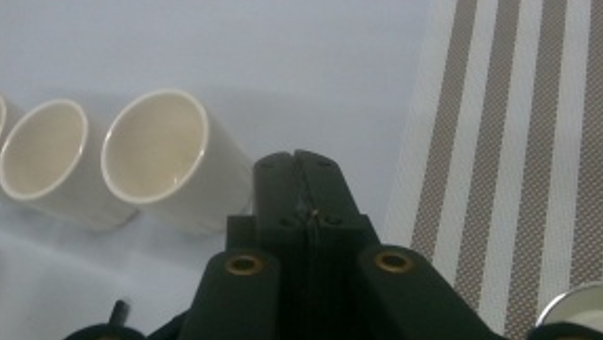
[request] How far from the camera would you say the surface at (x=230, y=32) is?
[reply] ~33 centimetres
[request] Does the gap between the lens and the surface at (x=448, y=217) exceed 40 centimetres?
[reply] No
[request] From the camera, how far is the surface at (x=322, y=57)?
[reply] ~30 centimetres
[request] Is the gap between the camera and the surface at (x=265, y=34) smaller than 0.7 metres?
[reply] Yes
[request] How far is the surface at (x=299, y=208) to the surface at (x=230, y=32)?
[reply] ~27 centimetres
